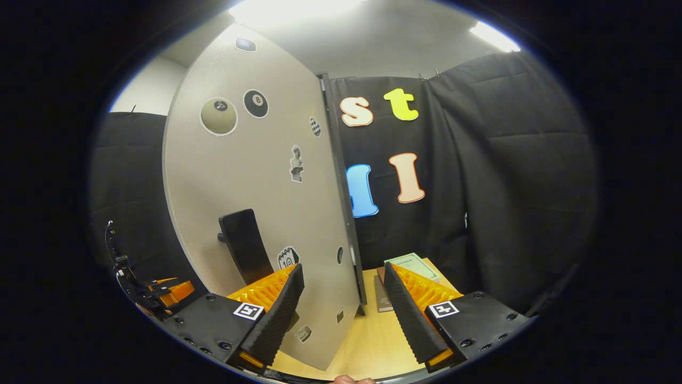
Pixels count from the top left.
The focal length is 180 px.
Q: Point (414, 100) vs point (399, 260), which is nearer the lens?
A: point (399, 260)
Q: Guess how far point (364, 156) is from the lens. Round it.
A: 86 cm
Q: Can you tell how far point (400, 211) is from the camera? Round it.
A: 89 cm
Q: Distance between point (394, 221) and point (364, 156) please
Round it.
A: 43 cm
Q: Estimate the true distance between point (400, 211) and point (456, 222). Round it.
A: 35 cm
